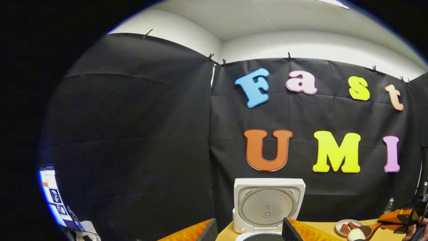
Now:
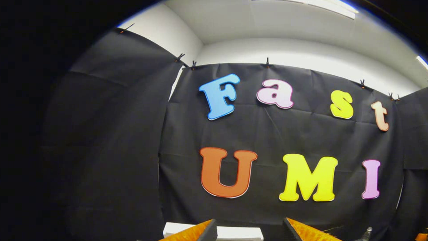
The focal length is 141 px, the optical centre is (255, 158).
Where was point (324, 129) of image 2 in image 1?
[346, 110]
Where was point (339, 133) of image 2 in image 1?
[359, 113]
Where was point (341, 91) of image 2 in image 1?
[356, 77]
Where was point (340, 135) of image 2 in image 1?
[360, 114]
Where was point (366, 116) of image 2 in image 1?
[382, 98]
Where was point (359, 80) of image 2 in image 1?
[371, 66]
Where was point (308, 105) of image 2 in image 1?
[330, 90]
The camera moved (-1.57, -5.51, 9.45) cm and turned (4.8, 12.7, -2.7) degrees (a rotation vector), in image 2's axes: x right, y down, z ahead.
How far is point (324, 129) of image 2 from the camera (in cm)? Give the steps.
In image 1: (346, 110)
Lens distortion: too large to triangulate
Depth ≈ 81.5 cm
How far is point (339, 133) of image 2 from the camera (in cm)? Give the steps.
In image 1: (359, 113)
Lens distortion: too large to triangulate
Depth ≈ 81.2 cm
